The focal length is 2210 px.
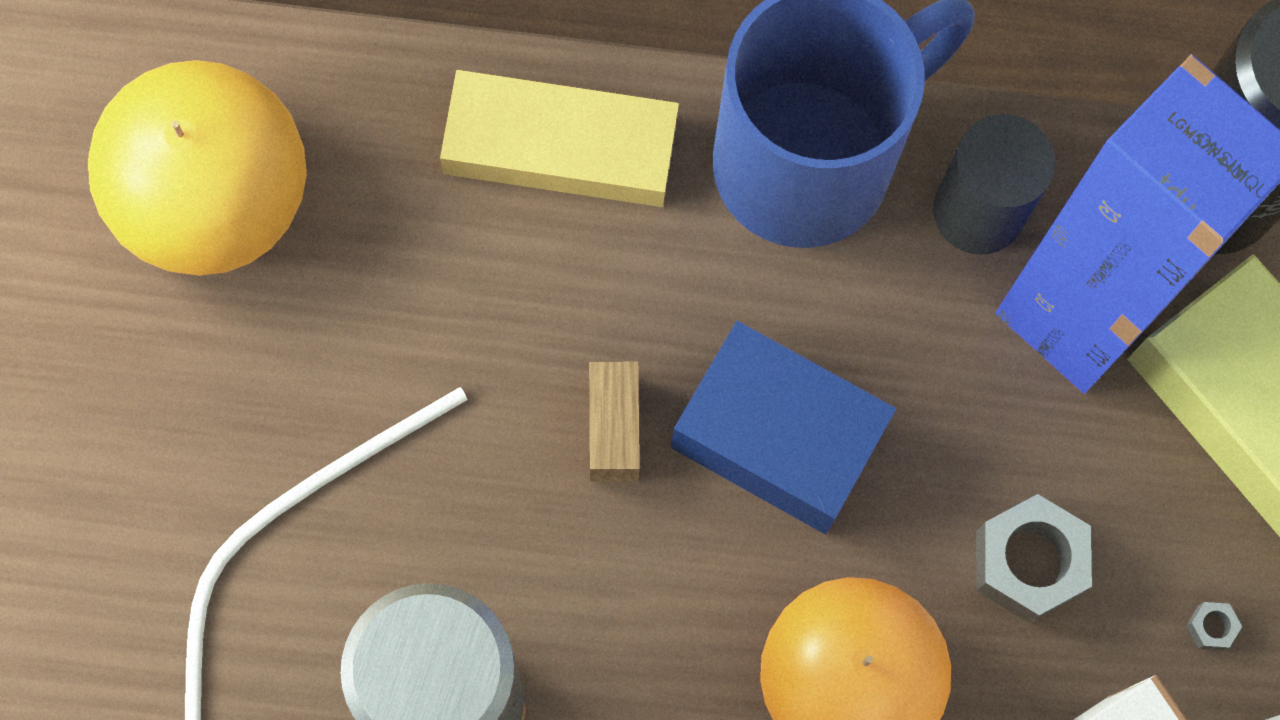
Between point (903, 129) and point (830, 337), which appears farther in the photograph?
point (830, 337)

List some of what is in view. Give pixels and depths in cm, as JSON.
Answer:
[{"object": "nut", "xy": [1060, 535], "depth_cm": 80.9}, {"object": "mug", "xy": [823, 110], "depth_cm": 86.1}]

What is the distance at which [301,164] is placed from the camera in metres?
0.81

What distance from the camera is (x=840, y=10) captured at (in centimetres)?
79.4

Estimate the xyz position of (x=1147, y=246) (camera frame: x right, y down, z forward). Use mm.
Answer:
(159, -36, 696)

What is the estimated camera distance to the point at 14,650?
2.647 ft

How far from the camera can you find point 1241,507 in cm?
82.9

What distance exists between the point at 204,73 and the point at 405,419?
0.480ft

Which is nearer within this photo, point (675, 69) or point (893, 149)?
point (893, 149)

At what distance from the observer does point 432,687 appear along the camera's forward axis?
0.67 meters

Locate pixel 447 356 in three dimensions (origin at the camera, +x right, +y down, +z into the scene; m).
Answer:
(-0.073, -0.001, 0.838)

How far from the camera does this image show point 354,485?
825 millimetres

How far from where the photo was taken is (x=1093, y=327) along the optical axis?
78.1 centimetres

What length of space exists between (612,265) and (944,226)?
128mm

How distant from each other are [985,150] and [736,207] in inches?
3.89

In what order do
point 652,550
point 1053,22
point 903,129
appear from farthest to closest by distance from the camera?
1. point 1053,22
2. point 652,550
3. point 903,129

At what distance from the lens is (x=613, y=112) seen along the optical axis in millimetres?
844

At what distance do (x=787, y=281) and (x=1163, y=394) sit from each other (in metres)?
0.15
